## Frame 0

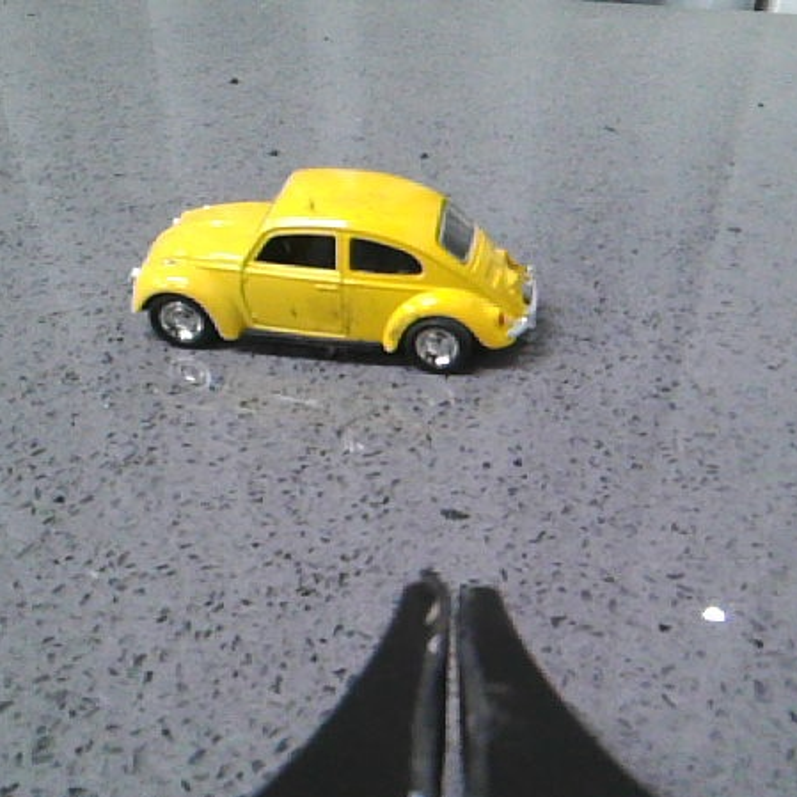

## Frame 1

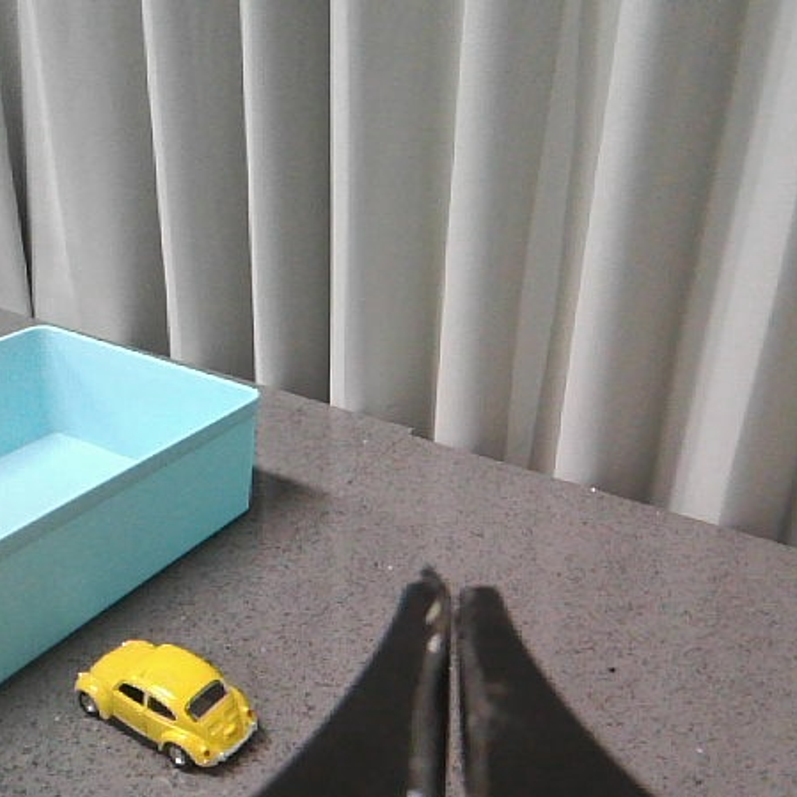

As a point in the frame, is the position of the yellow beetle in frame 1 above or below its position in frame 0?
Below.
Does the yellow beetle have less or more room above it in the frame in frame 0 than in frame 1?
Less.
